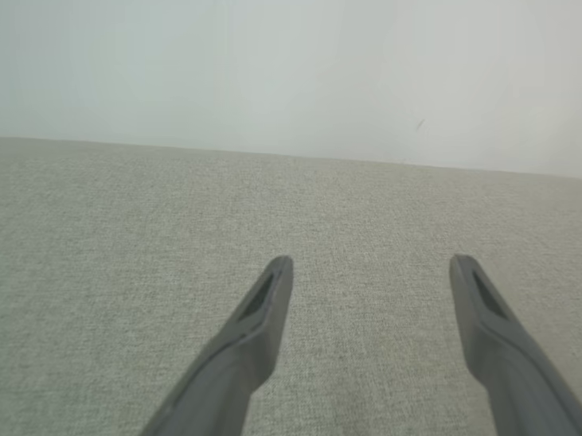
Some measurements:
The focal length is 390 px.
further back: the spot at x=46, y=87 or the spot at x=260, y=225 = the spot at x=46, y=87
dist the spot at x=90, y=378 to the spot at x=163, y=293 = 49mm
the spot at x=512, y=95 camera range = 527mm
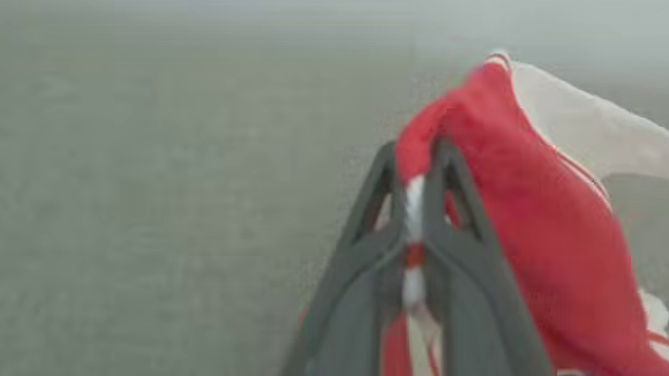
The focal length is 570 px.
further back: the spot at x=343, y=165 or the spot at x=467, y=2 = the spot at x=467, y=2
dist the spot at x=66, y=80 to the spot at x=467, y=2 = 328mm
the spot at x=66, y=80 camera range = 268mm
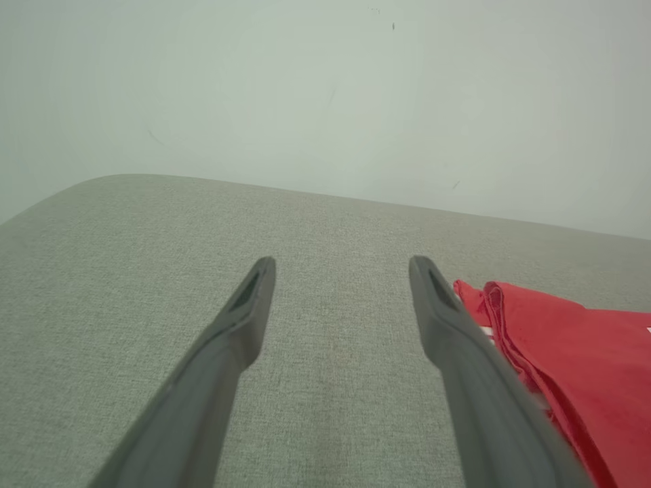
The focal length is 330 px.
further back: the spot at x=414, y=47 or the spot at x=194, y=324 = the spot at x=414, y=47
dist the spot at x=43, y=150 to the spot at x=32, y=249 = 445mm
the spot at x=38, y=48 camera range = 536mm
